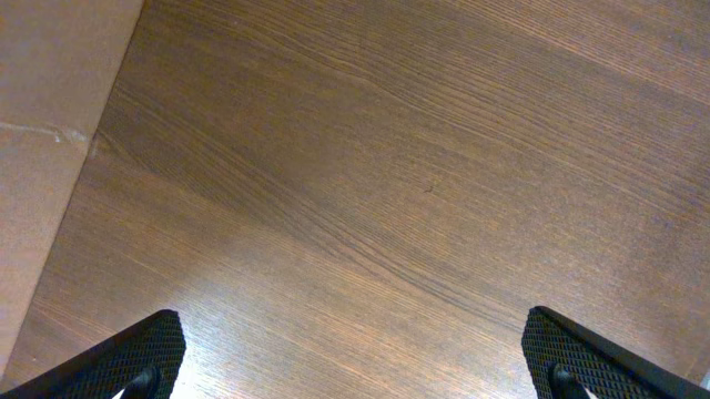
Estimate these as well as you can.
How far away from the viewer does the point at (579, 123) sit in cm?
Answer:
34.2
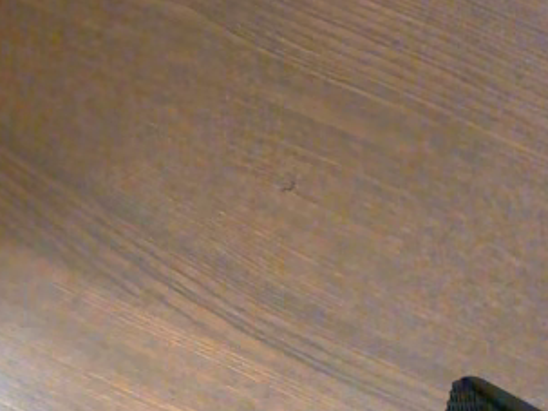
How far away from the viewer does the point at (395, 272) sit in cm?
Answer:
37.1
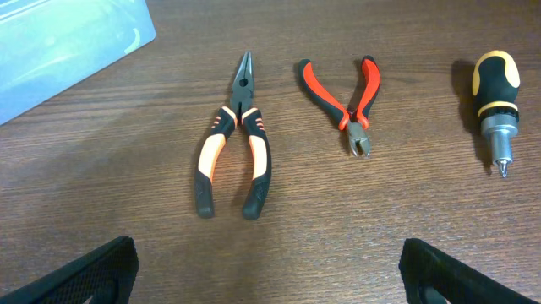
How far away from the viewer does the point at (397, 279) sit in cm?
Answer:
17.1
